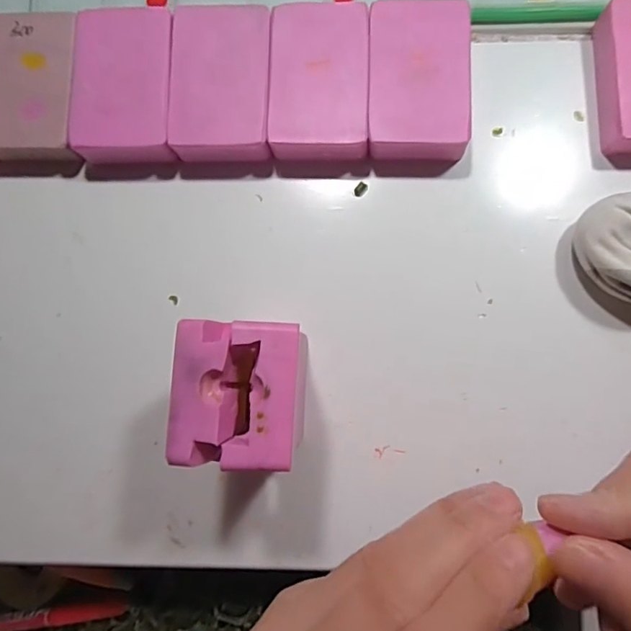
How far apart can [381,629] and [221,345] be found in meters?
0.094

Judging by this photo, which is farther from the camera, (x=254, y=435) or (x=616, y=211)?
(x=616, y=211)

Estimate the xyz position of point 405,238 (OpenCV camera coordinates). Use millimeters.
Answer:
(44, -38, 231)

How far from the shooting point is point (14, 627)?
0.304 meters

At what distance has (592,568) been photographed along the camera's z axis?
12.9 centimetres

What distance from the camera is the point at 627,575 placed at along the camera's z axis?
0.411ft

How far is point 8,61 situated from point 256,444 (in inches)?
8.58

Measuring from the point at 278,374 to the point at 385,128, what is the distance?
126 mm

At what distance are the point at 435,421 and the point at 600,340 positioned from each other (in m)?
0.085

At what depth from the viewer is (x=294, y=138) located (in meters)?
0.221

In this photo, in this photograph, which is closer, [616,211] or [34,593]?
[616,211]

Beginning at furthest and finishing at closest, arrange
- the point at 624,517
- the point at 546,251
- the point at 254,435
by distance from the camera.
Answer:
1. the point at 546,251
2. the point at 254,435
3. the point at 624,517

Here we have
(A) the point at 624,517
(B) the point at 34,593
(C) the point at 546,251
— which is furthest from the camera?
(B) the point at 34,593

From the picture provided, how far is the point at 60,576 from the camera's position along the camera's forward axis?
30.6 cm

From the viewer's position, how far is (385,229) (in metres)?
0.231

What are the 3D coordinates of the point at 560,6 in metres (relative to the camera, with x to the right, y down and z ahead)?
(0.120, -0.151, 0.224)

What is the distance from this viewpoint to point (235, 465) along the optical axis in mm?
158

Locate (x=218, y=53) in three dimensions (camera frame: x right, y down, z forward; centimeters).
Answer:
(-4.5, -12.2, 22.5)

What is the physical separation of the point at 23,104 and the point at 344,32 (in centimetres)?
15.3

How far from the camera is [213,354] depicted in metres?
0.163

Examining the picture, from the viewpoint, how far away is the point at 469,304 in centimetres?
22.3

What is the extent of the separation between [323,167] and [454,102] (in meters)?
0.067

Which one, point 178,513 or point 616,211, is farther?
point 178,513
